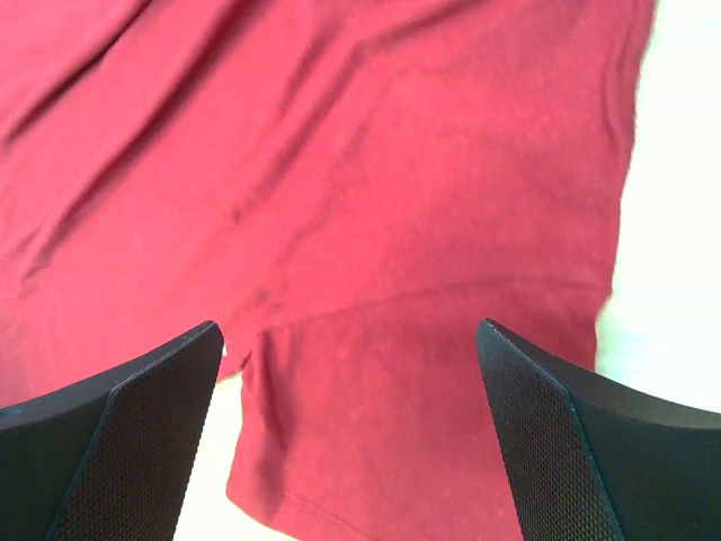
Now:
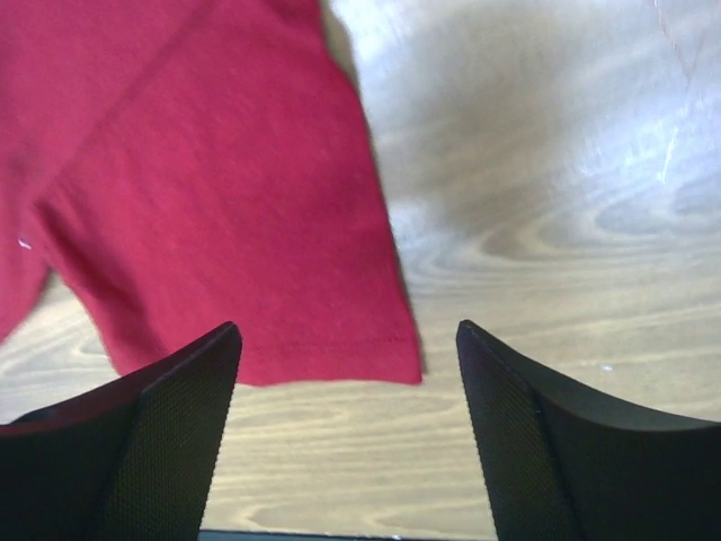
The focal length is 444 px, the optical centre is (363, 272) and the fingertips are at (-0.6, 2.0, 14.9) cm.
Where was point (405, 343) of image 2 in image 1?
out of view
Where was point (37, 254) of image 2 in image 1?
[229, 363]
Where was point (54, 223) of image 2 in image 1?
[266, 352]
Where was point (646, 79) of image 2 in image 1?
out of view
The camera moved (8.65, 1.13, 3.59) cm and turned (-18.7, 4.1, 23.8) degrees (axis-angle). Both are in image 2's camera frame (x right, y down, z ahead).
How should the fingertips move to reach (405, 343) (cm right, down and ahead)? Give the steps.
Match in image 1: out of view, so can't triangulate
Estimated depth ≈ 20.5 cm
Right of the camera = (x − centre x) × depth ÷ focal length = (405 − 363) × 20.5 ÷ 444 = 1.9 cm
Down from the camera = (y − centre y) × depth ÷ focal length = (343 − 272) × 20.5 ÷ 444 = 3.3 cm
Offset = (right, down, depth) − fingertips = (1.9, 3.3, 20.5) − (-0.6, 2.0, 14.9) = (2.5, 1.3, 5.6) cm
Between the fingers? no
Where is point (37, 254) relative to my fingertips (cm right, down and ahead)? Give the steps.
Match in image 1: (229, 363)
Lens distortion: small
Without the rotation = (229, 363) rotated by (18.7, -4.1, -23.8) degrees = (218, 273)
Disparity in x = 218 − 37 = 181 px
Pixels from centre = 218 − 363 = -145 px
Depth = (focal length × move right − pixels from centre × move ahead) ÷ disparity = (444 × 8.65 − (-145) × 3.59) ÷ 181 = (3840.6 − (-520.55)) ÷ 181 = 4361.15 ÷ 181 = 24.1 cm
Right of the camera ≈ -18.0 cm
Down from the camera ≈ -1.0 cm
Offset = (right, down, depth) − fingertips = (-18.0, -1.0, 24.1) − (-0.6, 2.0, 14.9) = (-17.4, -3.0, 9.2) cm
Between the fingers? no
